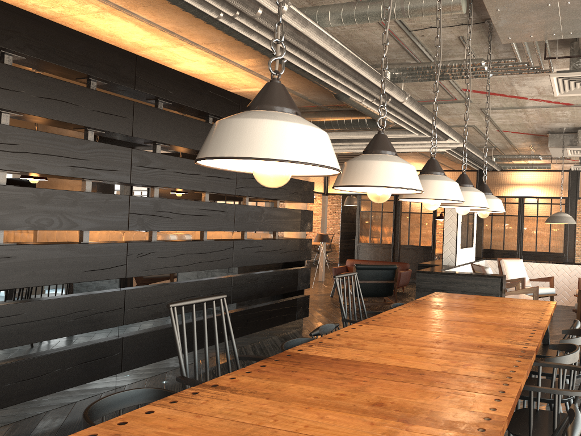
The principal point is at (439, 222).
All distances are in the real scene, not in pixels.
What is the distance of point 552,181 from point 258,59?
21.9ft

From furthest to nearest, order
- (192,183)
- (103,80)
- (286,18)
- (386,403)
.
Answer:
1. (192,183)
2. (103,80)
3. (286,18)
4. (386,403)

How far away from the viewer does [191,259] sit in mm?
4490

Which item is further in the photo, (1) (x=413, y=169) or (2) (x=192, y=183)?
(2) (x=192, y=183)

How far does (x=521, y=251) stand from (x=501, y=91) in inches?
237

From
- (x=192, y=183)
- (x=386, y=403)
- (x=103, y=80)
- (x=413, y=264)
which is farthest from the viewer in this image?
(x=413, y=264)

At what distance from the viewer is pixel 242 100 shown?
16.6 feet

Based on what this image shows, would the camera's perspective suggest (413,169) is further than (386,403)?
Yes

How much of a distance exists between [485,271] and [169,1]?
4.78 metres

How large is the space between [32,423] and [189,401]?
254 cm

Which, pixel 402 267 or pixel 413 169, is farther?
pixel 402 267

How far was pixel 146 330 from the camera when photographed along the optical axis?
4.10m

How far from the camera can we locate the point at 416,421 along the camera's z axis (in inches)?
60.1

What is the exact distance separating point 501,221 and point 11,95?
9.36 metres

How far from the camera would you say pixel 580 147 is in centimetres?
739

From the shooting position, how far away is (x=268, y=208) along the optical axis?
5552 millimetres

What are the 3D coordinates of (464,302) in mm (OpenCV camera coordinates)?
(212, 678, 3999)

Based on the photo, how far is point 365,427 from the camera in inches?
57.8

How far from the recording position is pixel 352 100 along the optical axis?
16.9 feet

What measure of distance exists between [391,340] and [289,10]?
2115 millimetres

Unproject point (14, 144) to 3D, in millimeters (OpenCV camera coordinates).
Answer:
(-2777, -510, 3077)

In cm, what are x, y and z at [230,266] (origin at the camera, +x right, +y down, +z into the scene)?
(-221, 46, 499)

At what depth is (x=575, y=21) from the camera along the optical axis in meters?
3.23
